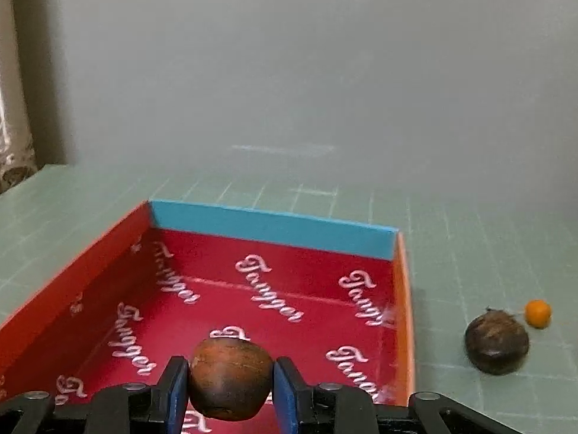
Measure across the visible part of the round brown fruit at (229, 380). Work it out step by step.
Actual span ≈ 2.7 cm
Endpoints: (227, 421), (233, 337)
Apparent span = √((233 − 227)² + (421 − 337)²) = 84 px
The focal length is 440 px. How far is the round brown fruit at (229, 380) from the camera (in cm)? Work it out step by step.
Depth = focal length × actual span ÷ apparent span = 440 × 2.7 ÷ 84 = 14.1 cm
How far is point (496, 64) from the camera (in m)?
0.38
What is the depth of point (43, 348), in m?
0.20
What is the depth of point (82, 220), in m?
0.40
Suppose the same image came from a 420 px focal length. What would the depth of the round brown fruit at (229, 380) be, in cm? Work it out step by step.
Depth = focal length × actual span ÷ apparent span = 420 × 2.7 ÷ 84 = 13.5 cm
